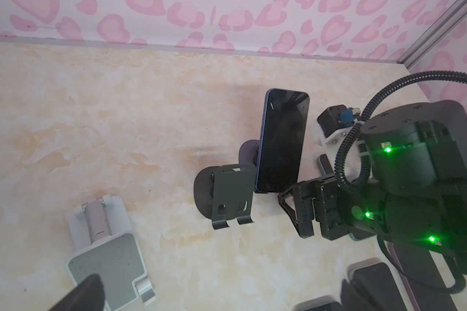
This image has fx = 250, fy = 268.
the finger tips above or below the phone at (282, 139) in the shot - Below
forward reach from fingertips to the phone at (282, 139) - 10.8 inches
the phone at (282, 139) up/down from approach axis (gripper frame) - 2.6 inches down
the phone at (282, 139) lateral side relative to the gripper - Right
